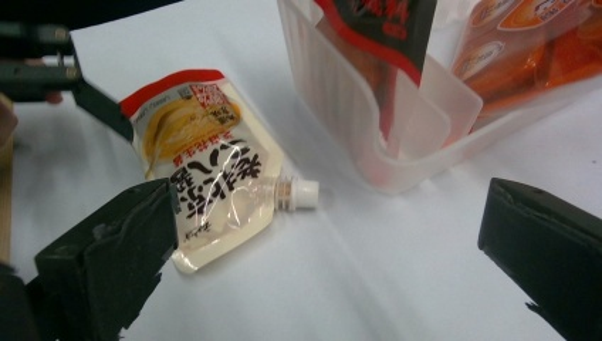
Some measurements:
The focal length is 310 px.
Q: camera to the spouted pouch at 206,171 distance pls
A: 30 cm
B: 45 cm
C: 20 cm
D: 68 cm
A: C
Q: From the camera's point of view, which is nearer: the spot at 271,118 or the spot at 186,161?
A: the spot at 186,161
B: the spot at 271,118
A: A
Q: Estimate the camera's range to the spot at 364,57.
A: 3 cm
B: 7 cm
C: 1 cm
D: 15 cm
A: D
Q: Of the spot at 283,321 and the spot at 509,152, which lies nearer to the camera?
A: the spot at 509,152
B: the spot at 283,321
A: B
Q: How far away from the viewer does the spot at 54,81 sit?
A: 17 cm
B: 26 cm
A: A
